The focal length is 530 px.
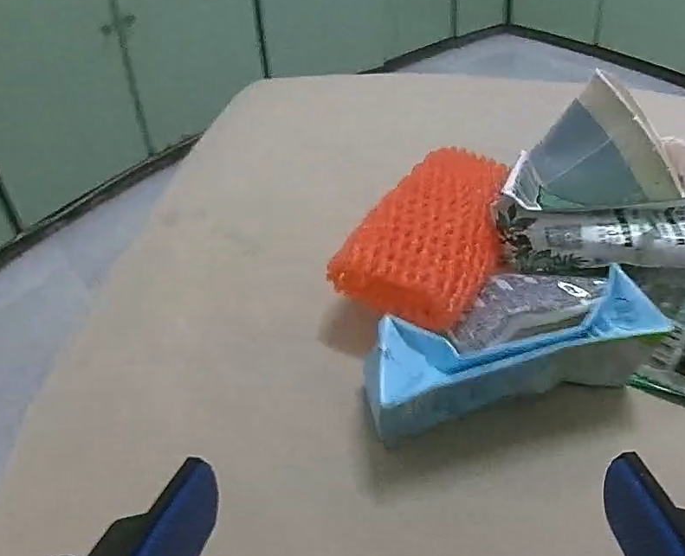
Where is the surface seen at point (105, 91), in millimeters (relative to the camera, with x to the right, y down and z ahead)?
(-644, -500, 1258)

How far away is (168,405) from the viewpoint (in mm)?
230

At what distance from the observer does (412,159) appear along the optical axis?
0.371m

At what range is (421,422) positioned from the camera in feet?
0.630

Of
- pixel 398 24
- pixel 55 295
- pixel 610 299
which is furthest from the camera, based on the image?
pixel 398 24

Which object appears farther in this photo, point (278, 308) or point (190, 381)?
point (278, 308)

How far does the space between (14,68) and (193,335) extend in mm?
1211

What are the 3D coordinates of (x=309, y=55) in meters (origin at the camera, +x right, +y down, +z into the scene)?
(-0.124, -0.737, 1.654)

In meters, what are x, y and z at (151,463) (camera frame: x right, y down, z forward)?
(-0.084, 0.078, 0.208)

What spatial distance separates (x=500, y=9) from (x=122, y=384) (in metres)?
2.497

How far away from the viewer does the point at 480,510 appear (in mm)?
177

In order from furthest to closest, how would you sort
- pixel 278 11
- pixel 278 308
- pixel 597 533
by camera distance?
pixel 278 11
pixel 278 308
pixel 597 533

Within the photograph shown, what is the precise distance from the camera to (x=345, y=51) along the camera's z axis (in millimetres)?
1741

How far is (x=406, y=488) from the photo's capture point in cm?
18.8

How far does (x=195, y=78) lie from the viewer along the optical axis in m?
1.426

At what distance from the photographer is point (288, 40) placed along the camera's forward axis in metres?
1.573

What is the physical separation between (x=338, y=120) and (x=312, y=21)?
4.455ft

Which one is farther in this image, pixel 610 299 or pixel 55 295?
pixel 55 295

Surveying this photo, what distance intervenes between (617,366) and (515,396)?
0.149 ft

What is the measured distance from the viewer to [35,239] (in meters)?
1.290

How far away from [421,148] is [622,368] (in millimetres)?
241

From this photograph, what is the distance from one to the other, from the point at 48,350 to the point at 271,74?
1.069 m

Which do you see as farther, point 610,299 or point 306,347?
point 306,347
